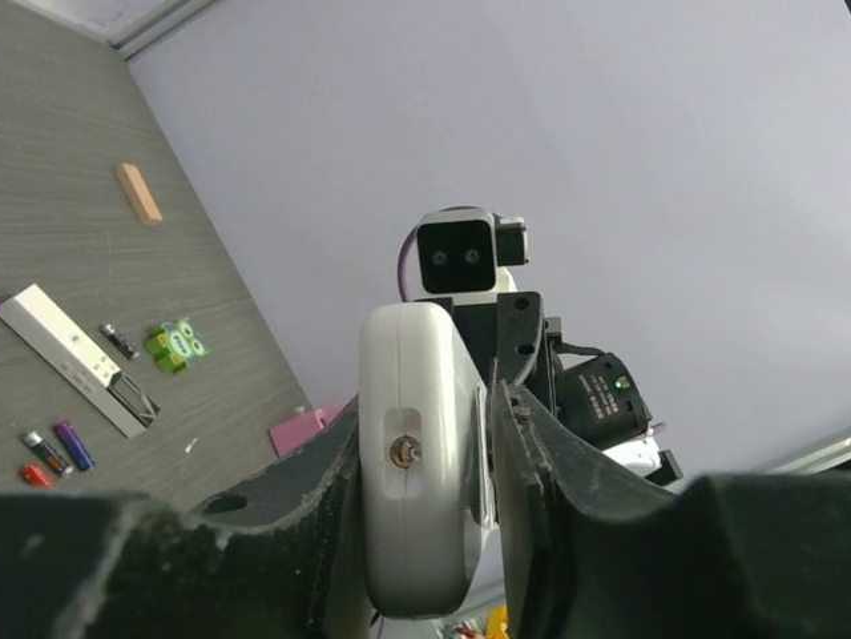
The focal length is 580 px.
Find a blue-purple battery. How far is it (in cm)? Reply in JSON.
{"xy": [67, 433], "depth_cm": 45.7}
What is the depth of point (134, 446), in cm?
52.3
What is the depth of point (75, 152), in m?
0.641
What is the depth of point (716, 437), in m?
0.856
